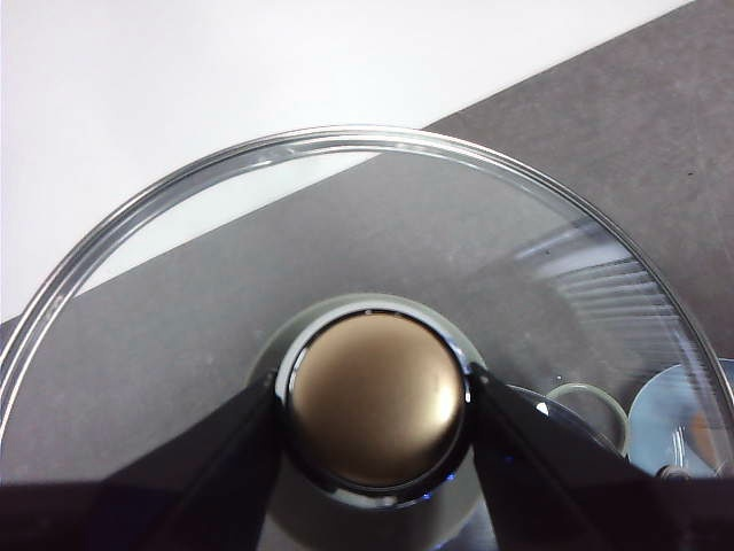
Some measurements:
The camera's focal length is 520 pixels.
From where this photo was taken, how far away is the surface at (521, 242)?

66.7 cm

what is distance between the lid seen at (150, 346) and the surface at (21, 429)

17.3 cm

Let me know the depth of the surface at (320, 299).

66.6 cm

